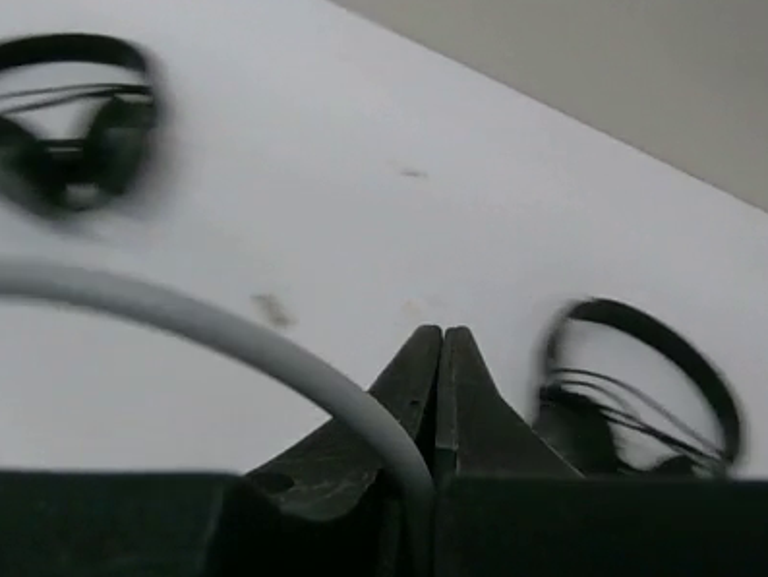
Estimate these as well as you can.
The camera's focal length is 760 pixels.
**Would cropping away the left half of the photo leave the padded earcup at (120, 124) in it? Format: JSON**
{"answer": "no"}

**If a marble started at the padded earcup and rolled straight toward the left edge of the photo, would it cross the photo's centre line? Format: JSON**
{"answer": "no"}

